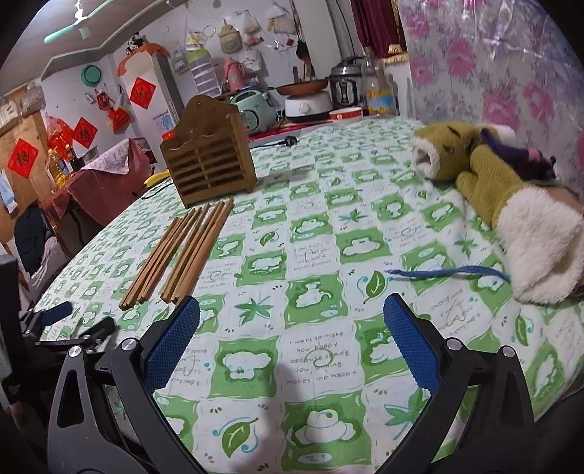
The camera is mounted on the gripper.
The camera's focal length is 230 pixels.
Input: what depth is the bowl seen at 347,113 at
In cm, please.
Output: Close to 66.0 centimeters.
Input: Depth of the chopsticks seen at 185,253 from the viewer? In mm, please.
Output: I'd estimate 247 millimeters.
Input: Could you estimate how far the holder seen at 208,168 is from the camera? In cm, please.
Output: Looks like 35.5 centimeters.
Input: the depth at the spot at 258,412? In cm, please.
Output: That's 9.3 centimeters.
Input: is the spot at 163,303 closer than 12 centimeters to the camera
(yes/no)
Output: no
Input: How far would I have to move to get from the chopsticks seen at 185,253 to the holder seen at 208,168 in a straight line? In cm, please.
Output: I get 17.4 centimeters.
